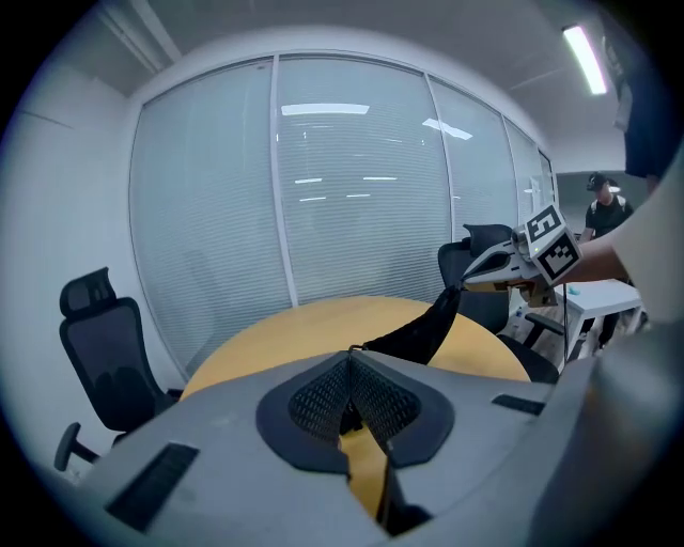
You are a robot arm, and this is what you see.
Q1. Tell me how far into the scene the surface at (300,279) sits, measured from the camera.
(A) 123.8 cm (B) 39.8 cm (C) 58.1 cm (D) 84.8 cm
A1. (D)

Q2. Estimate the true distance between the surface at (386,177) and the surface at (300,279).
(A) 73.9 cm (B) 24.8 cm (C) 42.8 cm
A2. (A)

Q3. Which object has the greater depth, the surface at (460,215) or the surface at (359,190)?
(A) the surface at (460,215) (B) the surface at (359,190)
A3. (A)

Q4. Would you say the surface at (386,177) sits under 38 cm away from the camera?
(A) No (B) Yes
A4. (A)

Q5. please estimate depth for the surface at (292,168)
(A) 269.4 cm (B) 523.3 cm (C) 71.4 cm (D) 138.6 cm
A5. (C)

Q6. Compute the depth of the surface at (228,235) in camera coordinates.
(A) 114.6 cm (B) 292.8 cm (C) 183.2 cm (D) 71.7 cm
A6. (D)

